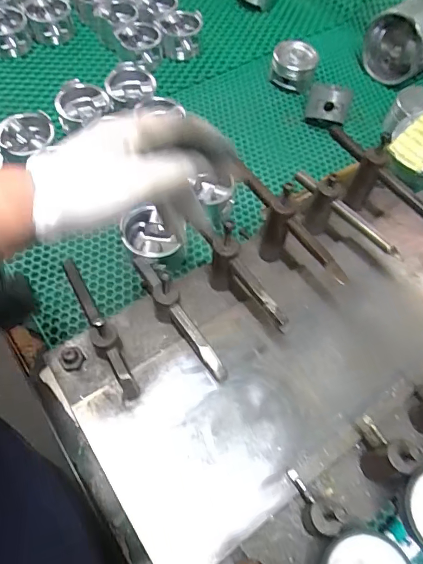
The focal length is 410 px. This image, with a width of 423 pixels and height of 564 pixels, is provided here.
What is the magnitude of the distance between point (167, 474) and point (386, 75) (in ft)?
2.683

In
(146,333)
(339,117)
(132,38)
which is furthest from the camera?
(132,38)

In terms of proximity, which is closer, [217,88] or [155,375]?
[155,375]

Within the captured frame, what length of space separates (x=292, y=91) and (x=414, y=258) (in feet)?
1.469

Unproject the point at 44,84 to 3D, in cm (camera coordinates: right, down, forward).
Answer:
(-28.8, -34.1, 70.8)

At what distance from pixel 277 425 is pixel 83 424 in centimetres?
15.1

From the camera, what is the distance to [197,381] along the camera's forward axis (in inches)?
13.25

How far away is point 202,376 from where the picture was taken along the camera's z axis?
339 mm

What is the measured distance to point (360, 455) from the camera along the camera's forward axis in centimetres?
32.0

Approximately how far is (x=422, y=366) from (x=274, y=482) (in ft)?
0.540

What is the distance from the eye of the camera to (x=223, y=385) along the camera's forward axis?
1.101ft

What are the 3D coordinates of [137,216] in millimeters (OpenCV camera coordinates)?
(-96, -85, 531)

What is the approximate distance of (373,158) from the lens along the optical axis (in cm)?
40.3

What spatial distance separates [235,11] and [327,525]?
3.106ft

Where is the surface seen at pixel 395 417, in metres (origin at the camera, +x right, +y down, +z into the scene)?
(0.149, 0.110, 0.331)

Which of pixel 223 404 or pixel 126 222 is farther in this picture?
pixel 126 222

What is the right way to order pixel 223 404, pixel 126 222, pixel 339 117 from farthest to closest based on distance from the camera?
pixel 339 117
pixel 126 222
pixel 223 404

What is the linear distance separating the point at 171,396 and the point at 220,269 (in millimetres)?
120

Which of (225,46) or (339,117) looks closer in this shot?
(339,117)

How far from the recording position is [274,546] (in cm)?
28.5

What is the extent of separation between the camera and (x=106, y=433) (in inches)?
12.30

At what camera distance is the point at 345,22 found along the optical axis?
872 mm

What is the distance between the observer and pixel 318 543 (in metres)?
0.290
